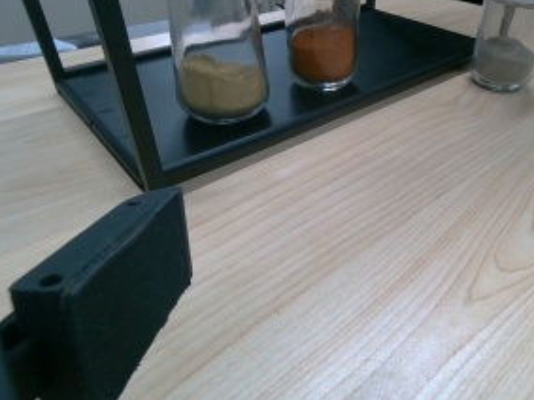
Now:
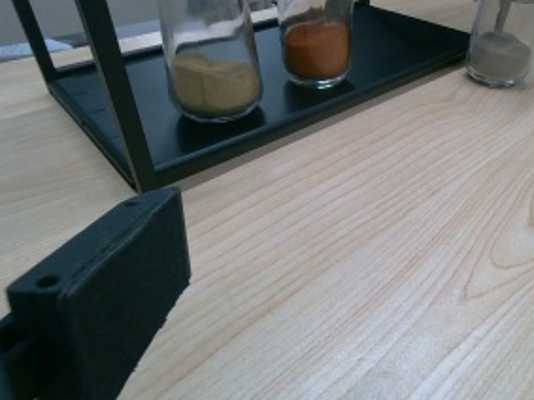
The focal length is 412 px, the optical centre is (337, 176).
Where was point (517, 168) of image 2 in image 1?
[522, 172]
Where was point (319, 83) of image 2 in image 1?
[325, 86]
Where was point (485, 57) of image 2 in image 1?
[490, 62]
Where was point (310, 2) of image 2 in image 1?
[317, 6]
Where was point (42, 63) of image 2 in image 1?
[51, 62]
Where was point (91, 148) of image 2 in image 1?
[99, 147]
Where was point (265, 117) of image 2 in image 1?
[271, 119]
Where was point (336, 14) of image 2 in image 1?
[343, 17]
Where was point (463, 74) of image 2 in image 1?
[467, 78]
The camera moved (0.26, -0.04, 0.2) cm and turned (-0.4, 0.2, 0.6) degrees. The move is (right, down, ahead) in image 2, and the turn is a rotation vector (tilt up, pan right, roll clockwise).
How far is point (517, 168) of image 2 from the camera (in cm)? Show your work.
Match in image 1: (522, 172)
Lens distortion: small
Corrected for the turn = (522, 172) rotated by (0.4, -0.2, -0.6) degrees = (520, 167)
Shift in x = 520 - 517 = 3 px, too small to triangulate
Estimated depth ≈ 27.7 cm
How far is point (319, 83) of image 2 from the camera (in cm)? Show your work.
Match in image 1: (325, 86)
Lens distortion: small
Corrected for the turn = (325, 86) rotated by (0.4, -0.2, -0.6) degrees = (323, 83)
Shift in x = 323 - 319 = 4 px, too small to triangulate
Estimated depth ≈ 34.1 cm
